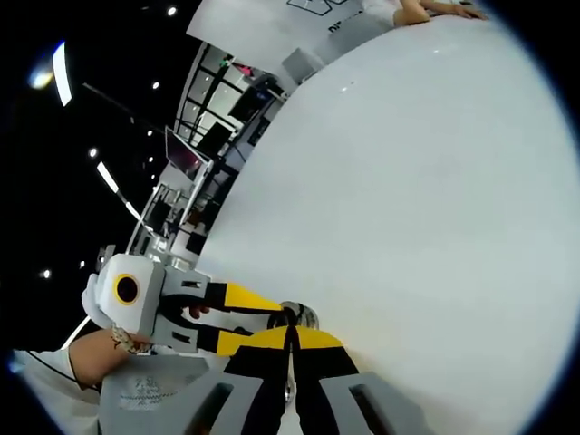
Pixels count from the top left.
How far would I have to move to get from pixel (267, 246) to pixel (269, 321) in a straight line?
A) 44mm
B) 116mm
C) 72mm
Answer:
B
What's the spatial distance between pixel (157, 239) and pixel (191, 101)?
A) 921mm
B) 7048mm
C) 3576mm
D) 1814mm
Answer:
C
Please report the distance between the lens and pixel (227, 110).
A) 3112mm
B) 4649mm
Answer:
A
